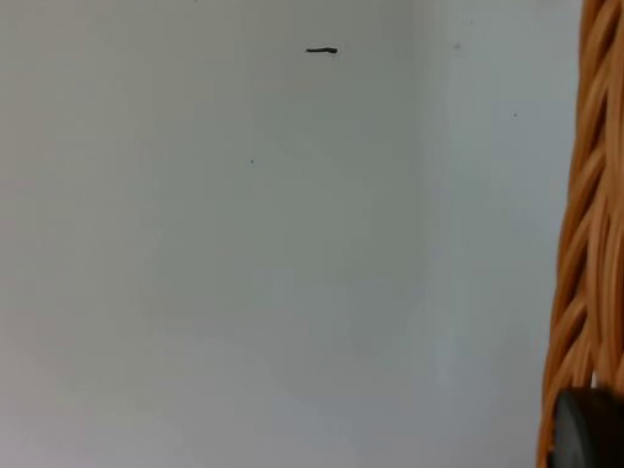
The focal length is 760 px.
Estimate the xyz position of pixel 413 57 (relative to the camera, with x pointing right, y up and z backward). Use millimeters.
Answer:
(47, 83, -353)

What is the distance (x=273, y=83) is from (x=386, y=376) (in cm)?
15.4

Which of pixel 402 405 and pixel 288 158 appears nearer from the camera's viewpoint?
pixel 288 158

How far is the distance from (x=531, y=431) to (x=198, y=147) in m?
0.243

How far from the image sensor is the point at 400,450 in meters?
0.389

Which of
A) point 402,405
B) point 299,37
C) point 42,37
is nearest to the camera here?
point 42,37

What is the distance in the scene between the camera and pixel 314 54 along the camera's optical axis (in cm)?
33.6

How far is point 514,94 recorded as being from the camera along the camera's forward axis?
0.376 m

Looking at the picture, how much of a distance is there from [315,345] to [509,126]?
0.479ft

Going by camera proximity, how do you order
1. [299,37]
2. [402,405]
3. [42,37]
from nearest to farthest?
1. [42,37]
2. [299,37]
3. [402,405]

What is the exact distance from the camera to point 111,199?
31.6 cm

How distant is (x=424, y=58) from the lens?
35.5cm

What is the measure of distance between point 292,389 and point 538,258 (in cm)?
14.8

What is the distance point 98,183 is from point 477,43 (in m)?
0.188

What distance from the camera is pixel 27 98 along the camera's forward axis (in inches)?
11.76

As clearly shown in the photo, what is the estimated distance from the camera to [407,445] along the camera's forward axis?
39.0cm

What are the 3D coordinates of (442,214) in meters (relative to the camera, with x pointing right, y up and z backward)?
(0.065, 0.010, -0.374)

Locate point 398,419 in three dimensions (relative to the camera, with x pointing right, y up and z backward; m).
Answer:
(0.044, -0.094, -0.385)

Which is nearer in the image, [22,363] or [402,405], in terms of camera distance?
[22,363]

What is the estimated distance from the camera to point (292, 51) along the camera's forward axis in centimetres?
33.2

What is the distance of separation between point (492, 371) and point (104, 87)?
0.241 m

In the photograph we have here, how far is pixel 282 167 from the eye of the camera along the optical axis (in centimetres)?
34.0

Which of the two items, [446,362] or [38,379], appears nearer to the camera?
[38,379]
